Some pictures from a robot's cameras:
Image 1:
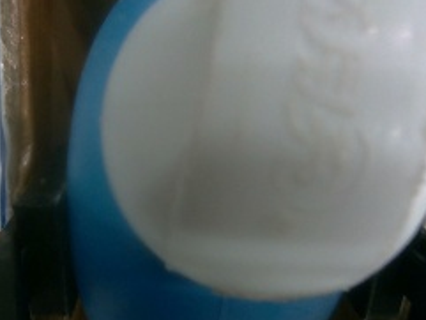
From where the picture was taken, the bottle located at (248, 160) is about 6 cm away.
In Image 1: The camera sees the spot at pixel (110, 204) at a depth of 7 cm.
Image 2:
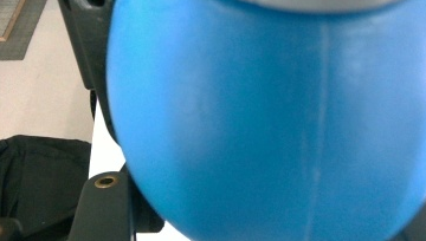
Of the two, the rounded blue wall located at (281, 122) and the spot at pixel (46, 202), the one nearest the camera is the rounded blue wall located at (281, 122).
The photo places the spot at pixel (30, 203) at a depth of 36 cm.
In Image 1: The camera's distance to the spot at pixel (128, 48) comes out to 6 cm.
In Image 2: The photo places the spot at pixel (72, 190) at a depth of 37 cm.
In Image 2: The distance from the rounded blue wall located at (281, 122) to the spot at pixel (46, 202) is 41 cm.
